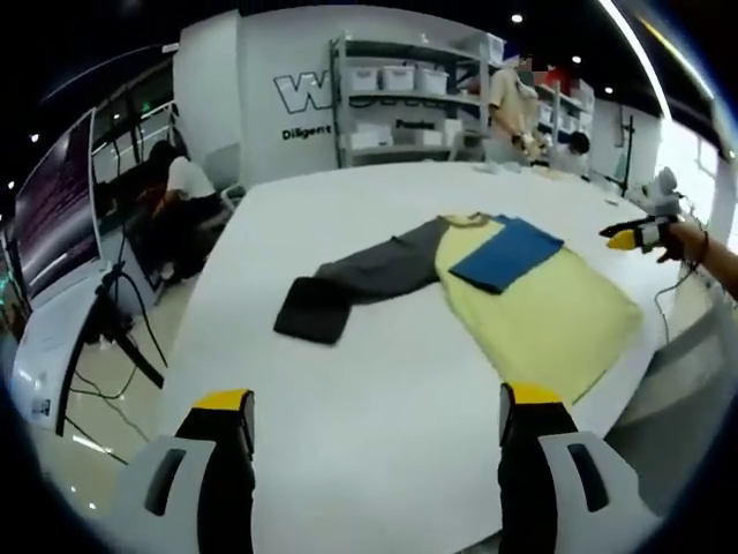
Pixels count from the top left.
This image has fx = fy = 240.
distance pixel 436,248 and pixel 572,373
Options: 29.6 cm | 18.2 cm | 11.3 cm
29.6 cm
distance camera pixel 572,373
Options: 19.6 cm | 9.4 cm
19.6 cm
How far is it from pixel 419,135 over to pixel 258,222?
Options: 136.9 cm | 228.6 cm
228.6 cm
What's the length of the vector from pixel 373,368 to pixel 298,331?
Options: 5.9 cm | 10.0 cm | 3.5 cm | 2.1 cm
10.0 cm
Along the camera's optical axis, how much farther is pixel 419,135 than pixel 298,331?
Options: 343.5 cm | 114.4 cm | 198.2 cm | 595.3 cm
198.2 cm
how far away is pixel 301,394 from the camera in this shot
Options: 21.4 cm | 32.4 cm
21.4 cm
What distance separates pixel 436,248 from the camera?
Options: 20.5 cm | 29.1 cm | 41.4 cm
41.4 cm
